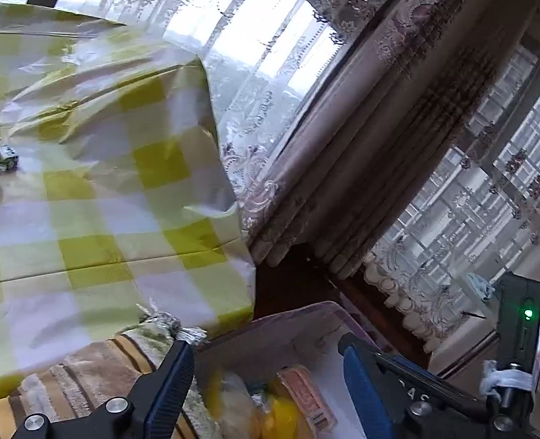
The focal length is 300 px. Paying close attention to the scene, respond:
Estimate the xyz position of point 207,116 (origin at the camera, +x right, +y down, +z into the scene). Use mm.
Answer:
(-78, -132, 363)

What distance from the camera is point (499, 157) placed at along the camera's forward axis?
52.59 inches

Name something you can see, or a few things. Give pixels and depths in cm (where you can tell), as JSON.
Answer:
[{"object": "yellow checked cloth", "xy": [76, 204], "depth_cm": 26.0}, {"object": "clear wrapper", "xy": [234, 415]}]

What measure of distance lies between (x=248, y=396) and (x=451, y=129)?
5.107 ft

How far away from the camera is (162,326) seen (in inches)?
7.63

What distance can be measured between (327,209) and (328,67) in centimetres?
81.7

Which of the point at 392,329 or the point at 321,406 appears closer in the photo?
the point at 321,406

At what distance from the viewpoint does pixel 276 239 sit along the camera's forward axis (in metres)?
1.287

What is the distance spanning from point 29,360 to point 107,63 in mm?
396

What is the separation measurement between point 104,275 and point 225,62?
2.653 feet

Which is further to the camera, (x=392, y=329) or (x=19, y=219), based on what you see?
(x=392, y=329)

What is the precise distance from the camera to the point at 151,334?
0.572 feet

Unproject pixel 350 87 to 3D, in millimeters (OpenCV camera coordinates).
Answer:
(284, -483, 993)

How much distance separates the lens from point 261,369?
393 millimetres

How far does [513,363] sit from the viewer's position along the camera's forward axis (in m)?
0.111

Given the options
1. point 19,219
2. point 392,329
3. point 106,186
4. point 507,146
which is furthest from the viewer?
point 392,329

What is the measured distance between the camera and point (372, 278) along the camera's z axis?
1788 millimetres

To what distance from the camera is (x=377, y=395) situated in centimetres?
7.5
